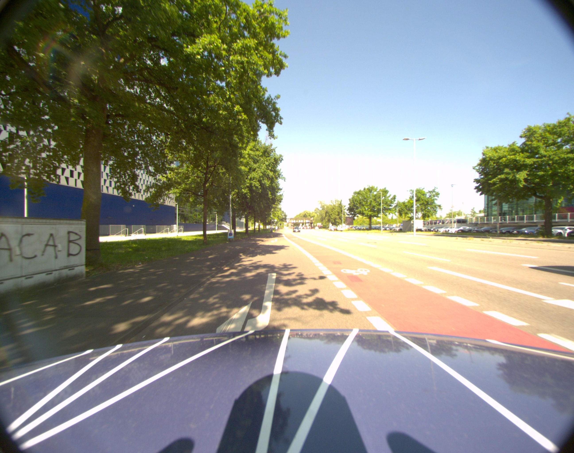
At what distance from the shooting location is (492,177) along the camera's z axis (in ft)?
68.7

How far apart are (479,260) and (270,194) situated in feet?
68.4

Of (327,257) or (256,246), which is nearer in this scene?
(327,257)

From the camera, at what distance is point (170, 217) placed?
3600 cm

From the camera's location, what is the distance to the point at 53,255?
468 cm

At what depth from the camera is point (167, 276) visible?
256 inches

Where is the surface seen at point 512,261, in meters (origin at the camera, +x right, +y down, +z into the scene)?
(9.13, 1.32, 8.21)

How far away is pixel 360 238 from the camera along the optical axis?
23.8 metres

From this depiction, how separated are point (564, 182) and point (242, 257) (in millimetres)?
28675

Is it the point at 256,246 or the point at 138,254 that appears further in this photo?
the point at 256,246

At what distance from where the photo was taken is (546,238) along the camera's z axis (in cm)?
1975

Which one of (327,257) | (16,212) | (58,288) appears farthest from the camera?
(16,212)

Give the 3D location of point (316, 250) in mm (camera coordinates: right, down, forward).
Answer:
(1888, 1475, 13643)

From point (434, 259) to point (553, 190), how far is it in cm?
2119

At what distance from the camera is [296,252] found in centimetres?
1276

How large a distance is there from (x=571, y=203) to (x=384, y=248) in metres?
22.1

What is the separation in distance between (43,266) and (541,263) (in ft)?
49.9

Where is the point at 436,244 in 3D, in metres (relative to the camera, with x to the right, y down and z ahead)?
(10.82, 1.17, 14.69)

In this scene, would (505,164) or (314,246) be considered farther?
(505,164)

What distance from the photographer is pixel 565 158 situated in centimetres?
1606

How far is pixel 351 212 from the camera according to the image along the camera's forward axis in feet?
212

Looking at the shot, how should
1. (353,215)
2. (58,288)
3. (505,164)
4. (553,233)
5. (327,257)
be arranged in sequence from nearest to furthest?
(58,288)
(327,257)
(505,164)
(553,233)
(353,215)

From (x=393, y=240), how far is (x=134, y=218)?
32042mm
